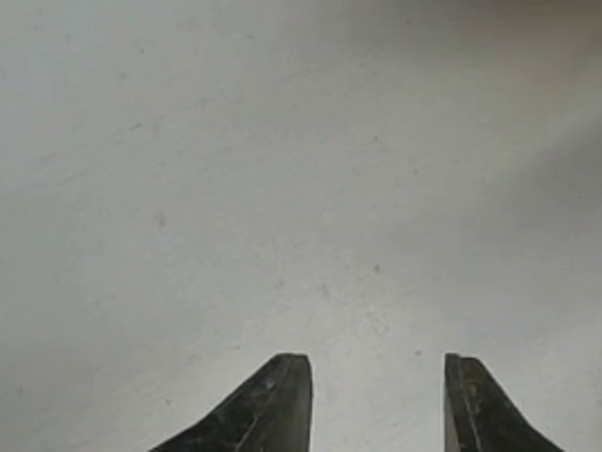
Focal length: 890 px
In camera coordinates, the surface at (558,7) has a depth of 42.3 cm.
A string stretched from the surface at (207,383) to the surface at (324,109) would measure 12.8 cm.
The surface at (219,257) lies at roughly 35.8 cm from the camera.
